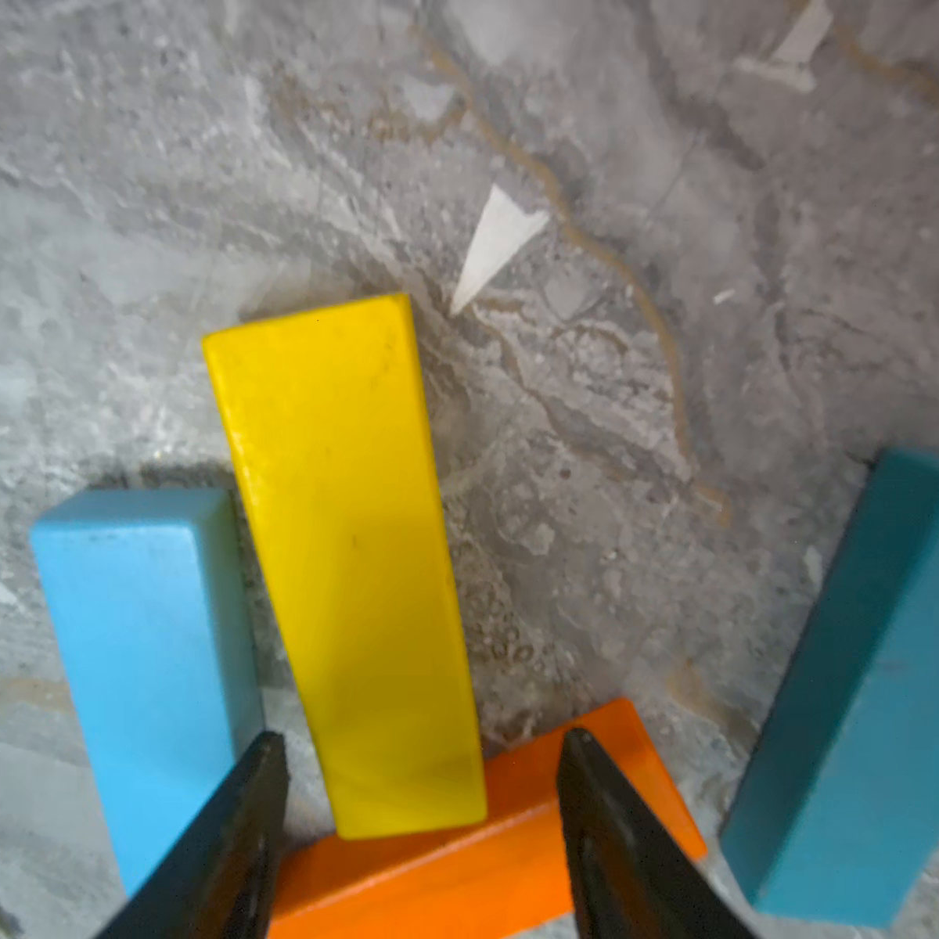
Query: In tool terms, how much left/right and up/down until the tool tip points at the yellow block located at (x=347, y=552)? (Unit: m)
Result: left 0.013 and up 0.039
Query: How far does the hand need to go straight ahead to be even with the yellow block located at (x=347, y=552)? (Unit: m) Number only.
Result: 0.005
